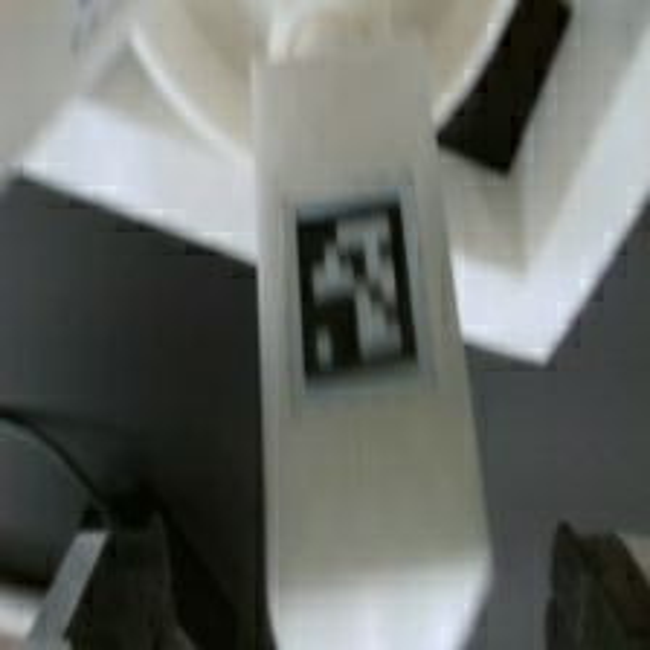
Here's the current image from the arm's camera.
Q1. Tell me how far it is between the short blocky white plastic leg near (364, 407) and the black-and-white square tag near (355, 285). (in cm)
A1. 1.3 cm

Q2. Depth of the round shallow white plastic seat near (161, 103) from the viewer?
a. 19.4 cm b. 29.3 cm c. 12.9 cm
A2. c. 12.9 cm

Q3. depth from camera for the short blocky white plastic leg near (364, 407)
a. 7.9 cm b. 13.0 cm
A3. a. 7.9 cm

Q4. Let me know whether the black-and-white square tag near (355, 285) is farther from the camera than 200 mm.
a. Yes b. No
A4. b. No

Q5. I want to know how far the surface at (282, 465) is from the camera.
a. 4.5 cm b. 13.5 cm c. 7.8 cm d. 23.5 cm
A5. c. 7.8 cm

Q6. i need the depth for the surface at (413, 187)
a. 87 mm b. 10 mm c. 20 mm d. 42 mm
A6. a. 87 mm

